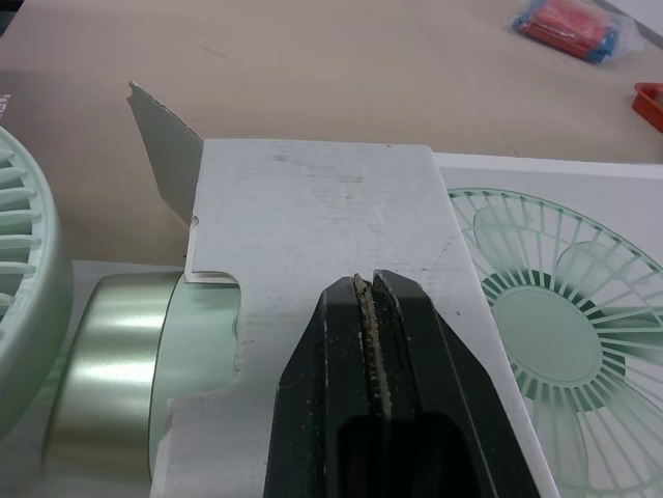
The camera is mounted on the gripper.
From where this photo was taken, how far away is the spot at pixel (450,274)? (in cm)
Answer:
Its depth is about 11.4 centimeters.
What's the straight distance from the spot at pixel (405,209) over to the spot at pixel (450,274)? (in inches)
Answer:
About 1.0 inches, straight-line.
